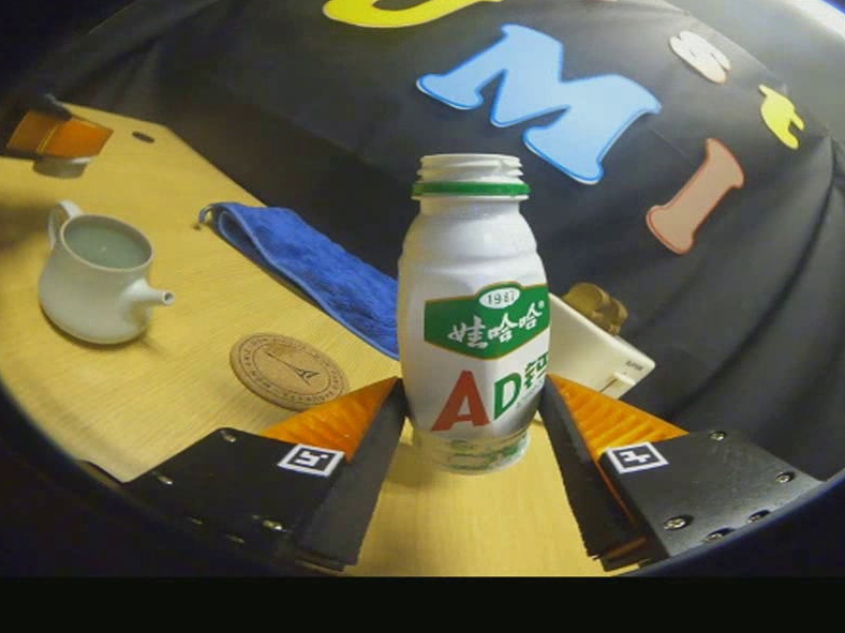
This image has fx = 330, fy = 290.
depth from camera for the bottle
approximately 10.0 centimetres
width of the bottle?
approximately 5.4 centimetres
